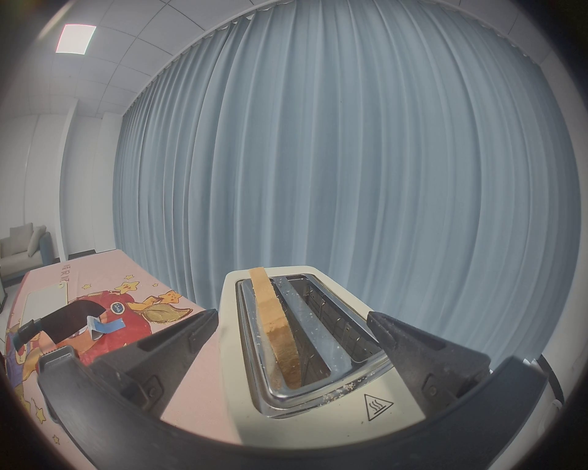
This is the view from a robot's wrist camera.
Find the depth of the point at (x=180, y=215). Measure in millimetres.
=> 1022
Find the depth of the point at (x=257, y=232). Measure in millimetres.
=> 828
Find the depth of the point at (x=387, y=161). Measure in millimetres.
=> 594
